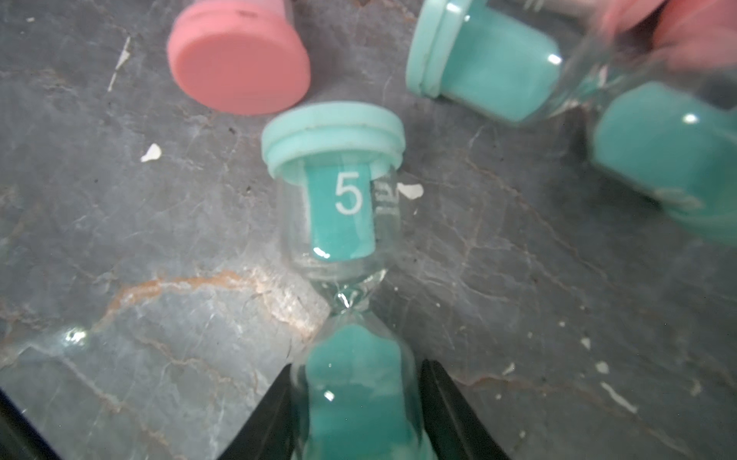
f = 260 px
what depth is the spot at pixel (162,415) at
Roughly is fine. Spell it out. eleven centimetres
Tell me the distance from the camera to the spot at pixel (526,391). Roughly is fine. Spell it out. nine centimetres
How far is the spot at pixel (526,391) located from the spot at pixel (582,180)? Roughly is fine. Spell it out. seven centimetres
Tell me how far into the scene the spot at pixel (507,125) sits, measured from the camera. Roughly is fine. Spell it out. ten centimetres
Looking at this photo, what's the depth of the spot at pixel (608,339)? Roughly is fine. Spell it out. nine centimetres
